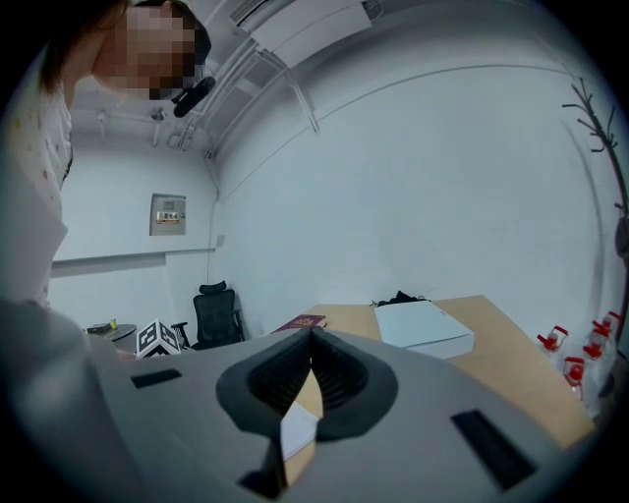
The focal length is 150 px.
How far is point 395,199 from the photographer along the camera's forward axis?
27.69 inches

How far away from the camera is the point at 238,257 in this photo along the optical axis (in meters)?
1.585

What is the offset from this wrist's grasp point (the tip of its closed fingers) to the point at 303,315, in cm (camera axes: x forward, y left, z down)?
(61.0, 5.1, 26.9)

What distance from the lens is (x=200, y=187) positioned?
1647 millimetres

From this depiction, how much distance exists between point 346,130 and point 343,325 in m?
1.161

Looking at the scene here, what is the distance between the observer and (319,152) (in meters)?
0.930

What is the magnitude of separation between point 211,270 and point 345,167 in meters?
1.901

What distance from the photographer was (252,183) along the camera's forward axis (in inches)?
54.25

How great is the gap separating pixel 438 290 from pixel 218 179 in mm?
2712

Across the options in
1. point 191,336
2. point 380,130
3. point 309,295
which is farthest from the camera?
point 191,336

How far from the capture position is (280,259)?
119.1 centimetres

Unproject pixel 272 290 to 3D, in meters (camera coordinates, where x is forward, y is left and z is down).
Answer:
(1.274, 0.374, 0.338)

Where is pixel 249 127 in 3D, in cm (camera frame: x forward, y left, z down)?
(140.3, 79.8, -152.9)

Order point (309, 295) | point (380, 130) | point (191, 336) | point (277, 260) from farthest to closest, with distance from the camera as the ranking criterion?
point (191, 336), point (277, 260), point (309, 295), point (380, 130)

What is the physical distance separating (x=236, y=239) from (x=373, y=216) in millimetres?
1474

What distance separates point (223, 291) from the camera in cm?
154.0

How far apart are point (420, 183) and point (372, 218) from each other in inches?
12.33

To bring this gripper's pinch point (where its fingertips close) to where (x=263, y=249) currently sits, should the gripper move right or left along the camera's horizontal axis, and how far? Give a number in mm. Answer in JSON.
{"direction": "left", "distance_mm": 453}

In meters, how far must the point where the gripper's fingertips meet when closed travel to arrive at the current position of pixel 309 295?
0.985

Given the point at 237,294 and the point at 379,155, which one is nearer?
the point at 379,155

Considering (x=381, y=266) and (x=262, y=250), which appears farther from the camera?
(x=262, y=250)

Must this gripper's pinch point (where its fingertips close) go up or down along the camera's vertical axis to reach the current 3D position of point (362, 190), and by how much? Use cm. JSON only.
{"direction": "up", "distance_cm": 41.4}

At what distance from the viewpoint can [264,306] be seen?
1.361m

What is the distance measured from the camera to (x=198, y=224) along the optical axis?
5.287 feet

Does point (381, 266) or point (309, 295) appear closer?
point (381, 266)

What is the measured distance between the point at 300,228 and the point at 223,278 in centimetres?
142.5

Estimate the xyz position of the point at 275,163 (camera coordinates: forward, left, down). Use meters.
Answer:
(1.174, 0.344, -0.786)
